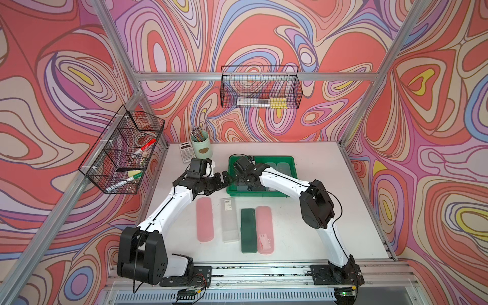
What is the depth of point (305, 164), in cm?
112.6
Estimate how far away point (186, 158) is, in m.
1.130
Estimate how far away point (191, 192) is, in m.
0.583
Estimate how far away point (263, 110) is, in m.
1.092
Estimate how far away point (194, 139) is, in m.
1.061
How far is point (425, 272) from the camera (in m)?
0.702
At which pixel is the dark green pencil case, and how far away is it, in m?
(248, 241), 0.820 m
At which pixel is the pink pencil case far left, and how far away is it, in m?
(205, 226), 0.881 m
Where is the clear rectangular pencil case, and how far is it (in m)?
(230, 207), 0.919 m
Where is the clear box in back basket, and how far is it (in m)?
(259, 102), 0.837 m
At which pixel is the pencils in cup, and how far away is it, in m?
(197, 133), 1.041 m
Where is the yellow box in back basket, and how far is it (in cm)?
(281, 103), 93.8 cm
